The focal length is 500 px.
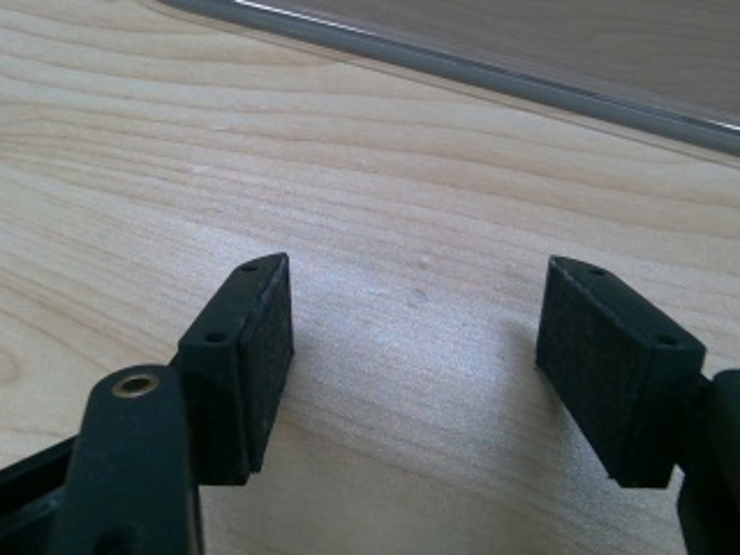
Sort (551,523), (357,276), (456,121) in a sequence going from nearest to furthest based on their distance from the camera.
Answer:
1. (551,523)
2. (357,276)
3. (456,121)

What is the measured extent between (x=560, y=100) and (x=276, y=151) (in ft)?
0.269

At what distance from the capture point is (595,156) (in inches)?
5.26

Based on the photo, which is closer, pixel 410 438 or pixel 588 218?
pixel 410 438

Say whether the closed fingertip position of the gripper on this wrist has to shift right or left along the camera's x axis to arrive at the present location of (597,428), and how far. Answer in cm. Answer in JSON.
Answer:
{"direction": "right", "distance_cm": 2.3}

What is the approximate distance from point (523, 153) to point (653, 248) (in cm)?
4.0

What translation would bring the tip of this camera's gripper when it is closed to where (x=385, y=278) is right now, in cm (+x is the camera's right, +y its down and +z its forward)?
(-0.7, -0.6, 0.4)

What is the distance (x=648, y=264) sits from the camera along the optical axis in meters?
0.117

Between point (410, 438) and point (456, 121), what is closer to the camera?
point (410, 438)

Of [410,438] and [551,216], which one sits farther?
[551,216]

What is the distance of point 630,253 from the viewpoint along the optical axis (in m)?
0.119

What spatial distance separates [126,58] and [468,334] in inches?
5.25

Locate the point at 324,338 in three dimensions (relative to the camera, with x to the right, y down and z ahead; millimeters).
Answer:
(-10, 13, 109)

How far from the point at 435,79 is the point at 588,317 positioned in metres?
0.099

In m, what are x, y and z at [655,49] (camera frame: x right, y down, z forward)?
(0.088, -0.070, 0.153)

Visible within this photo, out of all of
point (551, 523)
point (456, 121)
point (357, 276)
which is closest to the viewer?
point (551, 523)

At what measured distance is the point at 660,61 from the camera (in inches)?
5.90

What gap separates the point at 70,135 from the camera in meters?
0.139

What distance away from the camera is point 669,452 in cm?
6.5

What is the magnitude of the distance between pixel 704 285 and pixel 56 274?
0.150 m

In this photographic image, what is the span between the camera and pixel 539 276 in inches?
4.57

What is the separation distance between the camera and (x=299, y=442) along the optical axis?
98 millimetres

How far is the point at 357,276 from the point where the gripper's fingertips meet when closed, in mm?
15

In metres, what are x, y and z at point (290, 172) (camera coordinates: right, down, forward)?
(-0.021, -0.028, 0.132)

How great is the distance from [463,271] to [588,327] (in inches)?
1.73

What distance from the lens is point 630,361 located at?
65 millimetres

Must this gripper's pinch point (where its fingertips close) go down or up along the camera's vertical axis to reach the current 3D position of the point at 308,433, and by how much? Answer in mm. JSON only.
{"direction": "down", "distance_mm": 24}
